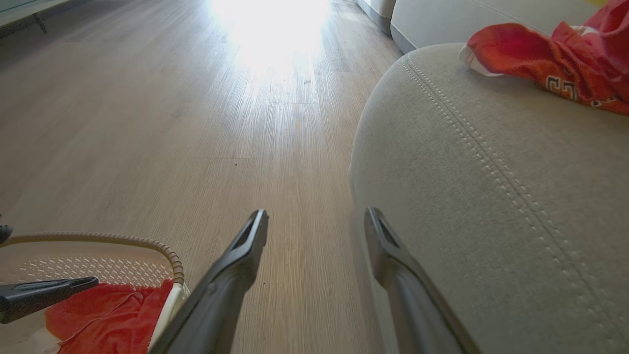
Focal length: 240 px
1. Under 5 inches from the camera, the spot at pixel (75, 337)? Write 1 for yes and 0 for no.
0
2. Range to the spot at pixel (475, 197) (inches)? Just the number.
6.6
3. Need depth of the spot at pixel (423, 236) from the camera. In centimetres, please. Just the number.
21.1
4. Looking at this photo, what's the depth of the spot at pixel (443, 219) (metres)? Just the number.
0.192
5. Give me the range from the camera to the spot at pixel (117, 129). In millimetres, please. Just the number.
705
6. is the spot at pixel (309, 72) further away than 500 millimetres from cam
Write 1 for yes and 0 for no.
1
